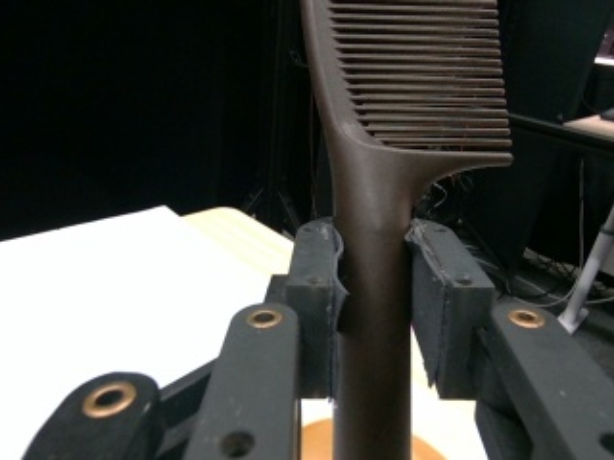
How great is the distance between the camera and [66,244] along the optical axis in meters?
0.438

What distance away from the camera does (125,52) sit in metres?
1.110

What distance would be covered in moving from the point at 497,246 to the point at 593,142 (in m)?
0.888

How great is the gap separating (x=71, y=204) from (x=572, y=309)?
1594 millimetres

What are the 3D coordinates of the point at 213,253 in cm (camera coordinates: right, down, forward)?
(-9.7, 2.5, 44.8)

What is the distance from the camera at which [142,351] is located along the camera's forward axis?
0.314 metres

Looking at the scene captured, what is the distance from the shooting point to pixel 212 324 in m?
0.346

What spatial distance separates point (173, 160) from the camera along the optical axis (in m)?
1.336

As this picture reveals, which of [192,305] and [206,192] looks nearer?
[192,305]

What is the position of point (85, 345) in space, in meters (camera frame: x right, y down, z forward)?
(-0.161, 0.085, 0.315)

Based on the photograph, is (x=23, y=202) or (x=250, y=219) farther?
(x=23, y=202)

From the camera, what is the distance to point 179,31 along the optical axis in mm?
1188

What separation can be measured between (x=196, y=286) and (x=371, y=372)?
32.7cm

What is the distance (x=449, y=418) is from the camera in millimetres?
275

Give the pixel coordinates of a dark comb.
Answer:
(392, 144)

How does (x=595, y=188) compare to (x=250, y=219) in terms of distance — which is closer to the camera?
(x=250, y=219)

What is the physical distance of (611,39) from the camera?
1.261 metres

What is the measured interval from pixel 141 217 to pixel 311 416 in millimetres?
337
